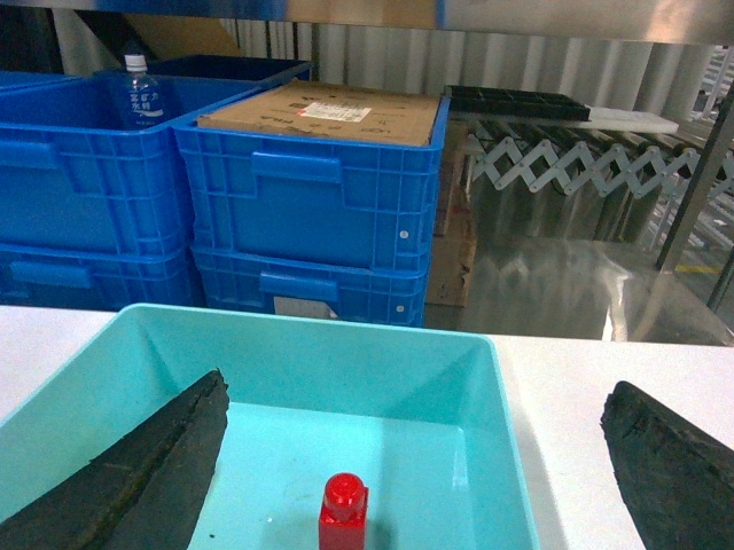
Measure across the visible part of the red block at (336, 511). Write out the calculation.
Actual size ≈ 3.1 cm
Endpoints: (320, 510), (366, 513)
Apparent size = sqrt((366 - 320)^2 + (513 - 510)^2) = 46 px
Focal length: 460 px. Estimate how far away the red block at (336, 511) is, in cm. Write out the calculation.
Depth = focal length * actual size / apparent size = 460 * 3.1 / 46 = 31.0 cm
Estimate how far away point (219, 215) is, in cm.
58.6
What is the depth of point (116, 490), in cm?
6.6
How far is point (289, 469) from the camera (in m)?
0.379
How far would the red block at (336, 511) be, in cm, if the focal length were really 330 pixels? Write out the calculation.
Depth = focal length * actual size / apparent size = 330 * 3.1 / 46 = 22.2 cm
